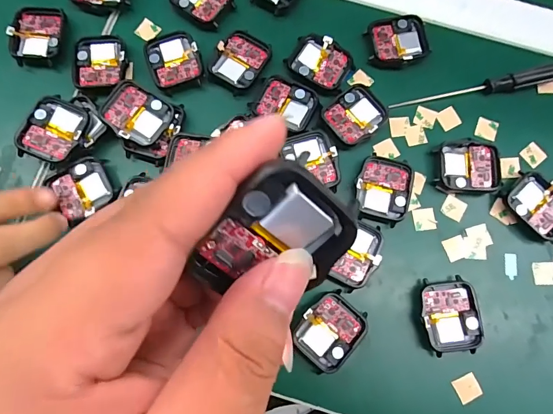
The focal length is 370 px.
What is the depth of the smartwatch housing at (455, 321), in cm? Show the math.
Edge pixels: (455, 275), (455, 351)
Physical size ≈ 5.0 cm
Size in pixels = 351 − 275 = 76 px
Distance from the camera = focal length × physical size ÷ size in pixels = 370 × 5.0 ÷ 76 = 24.3 cm
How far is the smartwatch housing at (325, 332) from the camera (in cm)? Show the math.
Edge pixels: (351, 304), (307, 358)
Physical size ≈ 4.6 cm
Size in pixels = √((351 − 307)² + (358 − 304)²) = 70 px
Distance from the camera = focal length × physical size ÷ size in pixels = 370 × 4.6 ÷ 70 = 24.3 cm
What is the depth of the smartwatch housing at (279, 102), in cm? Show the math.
Edge pixels: (249, 102), (306, 127)
Physical size ≈ 4.6 cm
Size in pixels = √((306 − 249)² + (127 − 102)²) = 62 px
Distance from the camera = focal length × physical size ÷ size in pixels = 370 × 4.6 ÷ 62 = 27.5 cm
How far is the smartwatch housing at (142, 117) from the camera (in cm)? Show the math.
Edge pixels: (111, 93), (168, 127)
Physical size ≈ 4.7 cm
Size in pixels = √((168 − 111)² + (127 − 93)²) = 66 px
Distance from the camera = focal length × physical size ÷ size in pixels = 370 × 4.7 ÷ 66 = 26.3 cm
